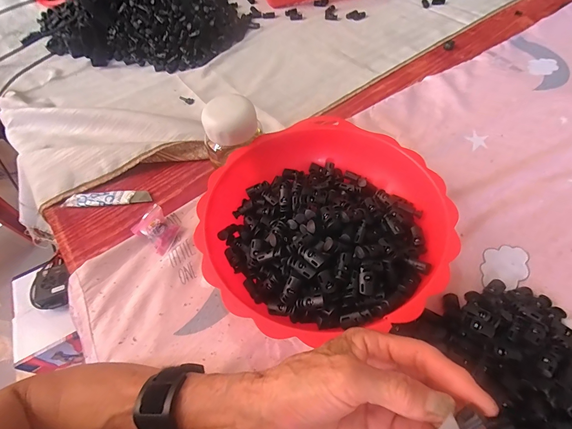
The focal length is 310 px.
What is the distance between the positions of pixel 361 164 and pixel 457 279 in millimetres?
166

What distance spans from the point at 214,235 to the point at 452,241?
0.225 meters

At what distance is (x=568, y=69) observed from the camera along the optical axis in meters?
0.520

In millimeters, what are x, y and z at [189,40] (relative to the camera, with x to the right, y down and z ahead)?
(-183, -331, 589)

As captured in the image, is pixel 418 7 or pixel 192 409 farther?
pixel 418 7

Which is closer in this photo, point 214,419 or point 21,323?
point 214,419

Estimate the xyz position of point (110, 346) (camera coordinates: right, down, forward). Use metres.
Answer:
(-0.178, 0.134, 0.315)

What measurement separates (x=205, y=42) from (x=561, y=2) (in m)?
0.759

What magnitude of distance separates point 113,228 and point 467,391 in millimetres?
403

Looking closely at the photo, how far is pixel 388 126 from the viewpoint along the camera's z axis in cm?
46.4

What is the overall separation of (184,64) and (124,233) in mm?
363

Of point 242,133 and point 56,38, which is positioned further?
point 56,38

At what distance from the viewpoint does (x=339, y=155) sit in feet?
1.284

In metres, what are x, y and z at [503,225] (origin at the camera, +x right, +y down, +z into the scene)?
(0.253, 0.013, 0.361)

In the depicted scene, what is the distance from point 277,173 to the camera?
388 mm

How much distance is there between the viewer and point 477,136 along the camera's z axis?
0.447 metres

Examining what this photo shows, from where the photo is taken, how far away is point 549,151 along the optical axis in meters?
0.421

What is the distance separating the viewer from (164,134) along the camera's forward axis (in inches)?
18.65

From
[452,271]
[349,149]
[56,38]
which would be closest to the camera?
[452,271]

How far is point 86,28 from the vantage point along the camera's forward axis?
0.540 m

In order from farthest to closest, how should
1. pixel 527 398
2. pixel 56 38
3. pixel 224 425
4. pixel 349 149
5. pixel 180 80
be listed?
pixel 56 38, pixel 180 80, pixel 349 149, pixel 527 398, pixel 224 425

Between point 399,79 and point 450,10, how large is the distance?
291mm

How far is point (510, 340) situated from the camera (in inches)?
10.81
